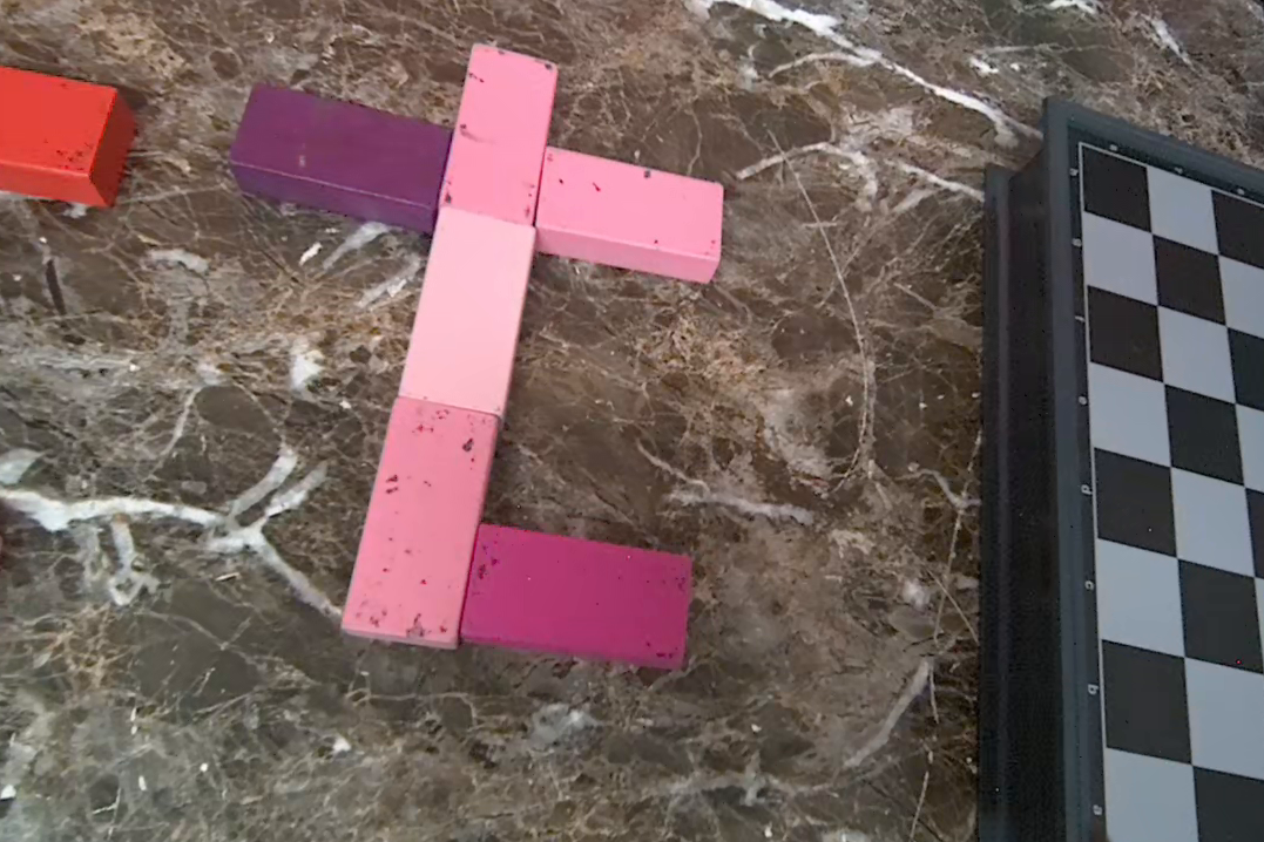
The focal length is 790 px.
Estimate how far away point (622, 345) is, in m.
0.257
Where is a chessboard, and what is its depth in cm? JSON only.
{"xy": [1209, 695], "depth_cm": 22.6}
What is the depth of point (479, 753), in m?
0.210
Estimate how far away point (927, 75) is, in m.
0.327
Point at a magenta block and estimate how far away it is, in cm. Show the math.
Location: (567, 598)
Edge pixels: (468, 582), (687, 615)
Size in pixels = √((687 - 468)² + (615 - 582)²) = 221 px
Real size ≈ 6.0 cm
Distance from the camera = focal length × real size / size in pixels = 790 × 6.0 / 221 = 21.4 cm
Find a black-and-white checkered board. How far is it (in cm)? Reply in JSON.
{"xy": [1263, 793], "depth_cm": 22.1}
